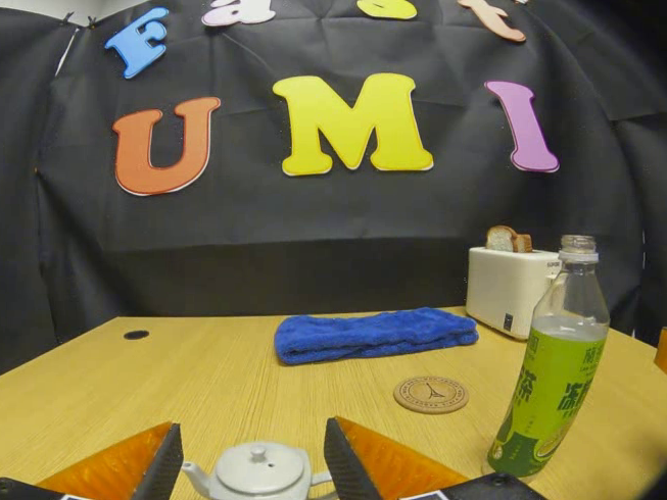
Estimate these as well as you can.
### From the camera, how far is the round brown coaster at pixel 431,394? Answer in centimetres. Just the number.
31.9

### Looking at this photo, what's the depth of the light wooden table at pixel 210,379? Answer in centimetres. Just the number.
36.3

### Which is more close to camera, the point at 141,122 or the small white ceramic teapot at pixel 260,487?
small white ceramic teapot at pixel 260,487

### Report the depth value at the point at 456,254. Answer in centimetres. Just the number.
66.8

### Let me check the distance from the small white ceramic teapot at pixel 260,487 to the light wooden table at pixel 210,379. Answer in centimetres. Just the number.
28.2

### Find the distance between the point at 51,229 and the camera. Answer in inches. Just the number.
24.5

